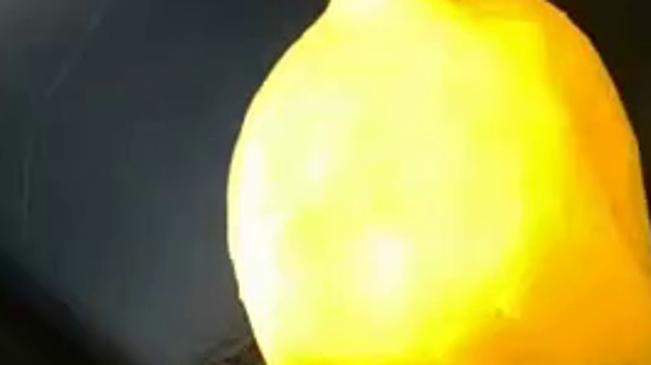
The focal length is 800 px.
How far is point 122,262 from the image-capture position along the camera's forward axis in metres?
0.148

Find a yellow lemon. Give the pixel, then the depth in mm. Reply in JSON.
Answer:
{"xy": [447, 210], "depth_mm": 73}

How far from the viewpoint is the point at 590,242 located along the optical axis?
0.234ft

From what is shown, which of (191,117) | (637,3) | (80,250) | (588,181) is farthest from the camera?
(80,250)

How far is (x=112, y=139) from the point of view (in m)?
0.135

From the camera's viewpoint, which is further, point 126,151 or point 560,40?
point 126,151

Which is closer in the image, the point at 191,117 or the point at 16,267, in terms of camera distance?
the point at 191,117

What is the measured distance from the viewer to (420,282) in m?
0.073

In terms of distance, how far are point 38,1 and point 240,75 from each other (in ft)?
0.107

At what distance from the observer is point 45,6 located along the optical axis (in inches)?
4.94

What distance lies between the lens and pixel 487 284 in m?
0.071

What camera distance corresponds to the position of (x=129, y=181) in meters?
0.138

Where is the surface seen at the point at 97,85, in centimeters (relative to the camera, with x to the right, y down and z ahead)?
(-3.5, -1.5, 13.0)

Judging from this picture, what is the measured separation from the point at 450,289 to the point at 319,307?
0.54 inches

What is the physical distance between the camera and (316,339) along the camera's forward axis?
7.9cm

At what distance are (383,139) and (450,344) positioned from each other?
2.0 cm

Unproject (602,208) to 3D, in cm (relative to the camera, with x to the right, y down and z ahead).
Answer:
(2.6, 0.2, 7.3)

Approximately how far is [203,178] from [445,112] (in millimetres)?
67
